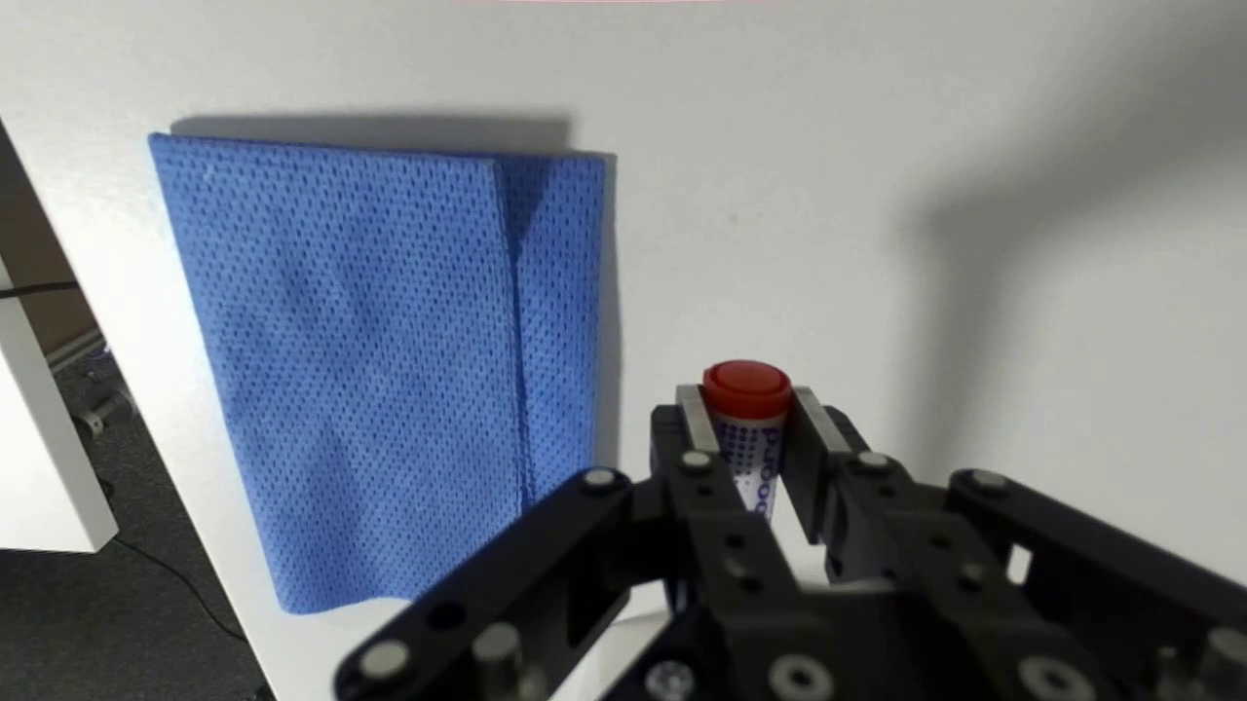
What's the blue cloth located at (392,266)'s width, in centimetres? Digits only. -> 13.1
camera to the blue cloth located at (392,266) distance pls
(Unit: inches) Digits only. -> 8.7
